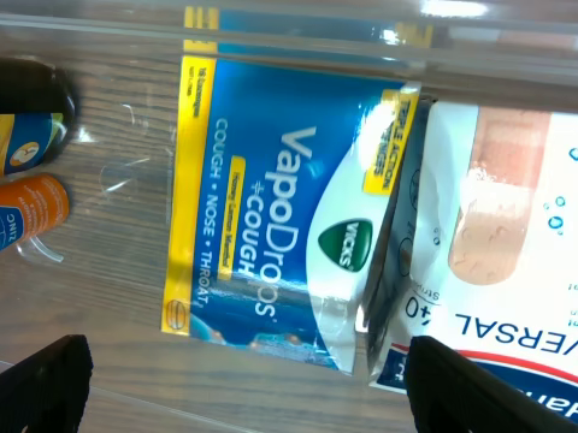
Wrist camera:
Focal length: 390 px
### Would the jaws have to travel up or down in the wrist-cam image to be aimed directly at the container at (536, 54)?
Up.

### Please report the left/right offset of the container at (536, 54) from the gripper.
10.7cm to the right.

### how far ahead along the gripper direction is the container at (536, 54)
Around 8.2cm.

